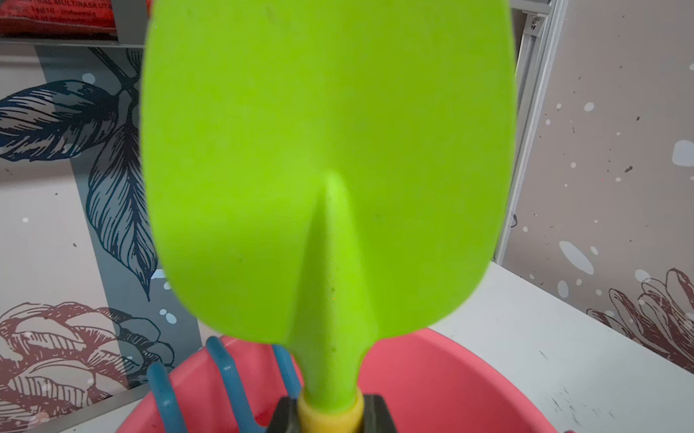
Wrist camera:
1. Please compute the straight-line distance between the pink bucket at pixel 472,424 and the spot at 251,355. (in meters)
0.135 m
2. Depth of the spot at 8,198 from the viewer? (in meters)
0.293 m
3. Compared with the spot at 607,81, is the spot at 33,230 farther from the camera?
no
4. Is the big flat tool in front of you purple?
No, the big flat tool is bright lime green.
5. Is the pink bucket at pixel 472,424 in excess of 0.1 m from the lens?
yes
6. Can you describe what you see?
A large green shovel-like tool fills the middle of the view above a pink container with blue prongs in it, with a white surface and walls patterned with flowers and leaves behind.
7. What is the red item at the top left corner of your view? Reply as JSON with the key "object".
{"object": "red package with printed lettering"}
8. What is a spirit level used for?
It is used to check whether a surface is perfectly horizontal or vertical.
